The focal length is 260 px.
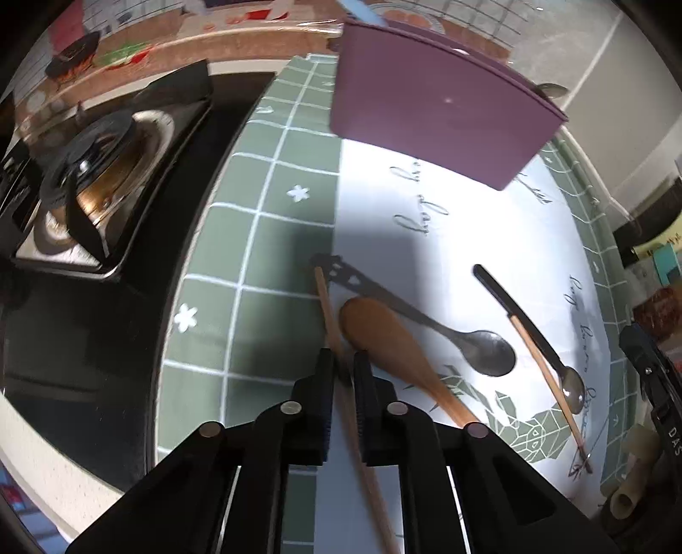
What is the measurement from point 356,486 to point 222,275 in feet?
0.437

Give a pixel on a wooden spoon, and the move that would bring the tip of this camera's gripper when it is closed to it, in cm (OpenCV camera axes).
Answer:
(384, 341), offset (2.3, -0.7, 0.4)

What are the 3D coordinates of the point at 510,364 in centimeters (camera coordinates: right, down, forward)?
(11.2, 5.1, 14.4)

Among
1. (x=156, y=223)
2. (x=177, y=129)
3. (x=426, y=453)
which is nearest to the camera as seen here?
(x=426, y=453)

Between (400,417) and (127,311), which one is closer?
(400,417)

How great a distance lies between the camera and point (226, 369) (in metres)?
0.117

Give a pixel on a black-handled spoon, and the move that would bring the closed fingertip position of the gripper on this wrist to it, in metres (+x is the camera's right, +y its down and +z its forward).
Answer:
[534,328], offset (0.145, -0.005, 0.025)

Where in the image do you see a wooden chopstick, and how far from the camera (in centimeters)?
[330,315], 13.9 centimeters

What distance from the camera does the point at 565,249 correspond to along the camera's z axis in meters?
0.202

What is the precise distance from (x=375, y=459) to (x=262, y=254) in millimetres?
119

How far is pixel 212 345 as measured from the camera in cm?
11.9

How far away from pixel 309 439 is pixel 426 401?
8.7cm

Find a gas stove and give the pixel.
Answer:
(92,192)

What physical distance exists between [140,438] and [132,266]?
0.102m

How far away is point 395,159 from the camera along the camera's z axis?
19.7cm

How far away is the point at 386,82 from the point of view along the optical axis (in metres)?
0.140

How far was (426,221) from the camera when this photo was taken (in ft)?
0.576

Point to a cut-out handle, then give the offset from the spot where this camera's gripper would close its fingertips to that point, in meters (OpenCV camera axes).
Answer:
(426, 322), offset (0.050, -0.015, 0.016)

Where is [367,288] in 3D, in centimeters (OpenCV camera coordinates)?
(1.5, 0.0, 14.9)

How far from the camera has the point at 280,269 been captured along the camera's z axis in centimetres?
14.3

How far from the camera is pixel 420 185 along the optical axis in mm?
190

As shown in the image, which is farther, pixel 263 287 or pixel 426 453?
pixel 263 287

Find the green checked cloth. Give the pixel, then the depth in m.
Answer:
(264, 239), 0.147 m
